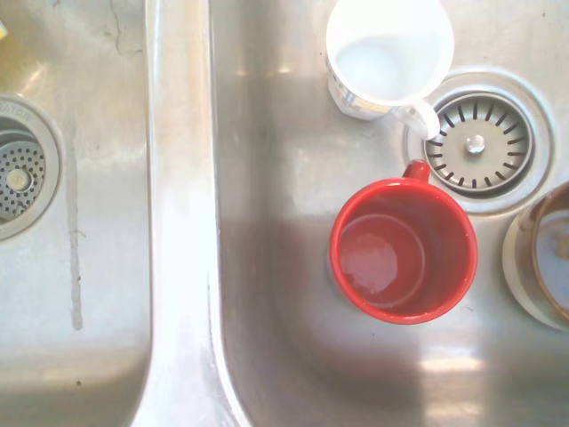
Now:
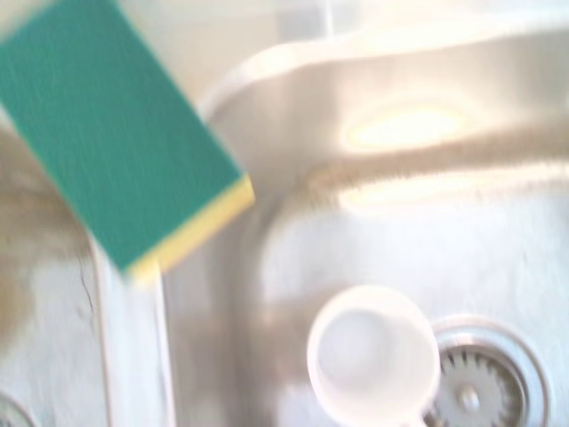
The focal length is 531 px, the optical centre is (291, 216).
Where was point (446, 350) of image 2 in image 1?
[456, 103]
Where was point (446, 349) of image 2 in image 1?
[457, 101]
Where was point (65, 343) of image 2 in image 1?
[90, 61]
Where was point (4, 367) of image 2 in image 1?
[30, 78]
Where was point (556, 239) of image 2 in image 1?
out of view
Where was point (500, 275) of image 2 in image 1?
[521, 37]
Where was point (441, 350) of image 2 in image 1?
[454, 103]
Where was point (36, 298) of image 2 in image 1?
[66, 16]
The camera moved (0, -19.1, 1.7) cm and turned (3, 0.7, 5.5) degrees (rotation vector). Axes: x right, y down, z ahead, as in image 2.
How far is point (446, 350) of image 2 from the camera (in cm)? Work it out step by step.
In image 1: (456, 103)
Lens distortion: small
With the camera's turn undone = (456, 103) rotated by (-3, -0.7, -5.5) degrees = (437, 117)
Parallax in y = 117 - 350 = -233 px
Pixels from centre = 117 - 216 = -99 px
Depth = (focal length · move down - pixels from centre · move ahead) / parallax = (531 · (-19.1) - (-99) · 1.7) / (-233) = (-10142.1 - (-168.3)) / (-233) = -9973.8 / (-233) = 42.8 cm
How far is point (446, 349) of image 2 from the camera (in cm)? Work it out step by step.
In image 1: (457, 101)
Lens distortion: small
With the camera's turn undone = (457, 101) rotated by (-3, -0.7, -5.5) degrees = (438, 115)
Parallax in y = 115 - 349 = -234 px
Pixels from centre = 115 - 216 = -101 px
Depth = (focal length · move down - pixels from centre · move ahead) / parallax = (531 · (-19.1) - (-101) · 1.7) / (-234) = (-10142.1 - (-171.7)) / (-234) = -9970.4 / (-234) = 42.6 cm
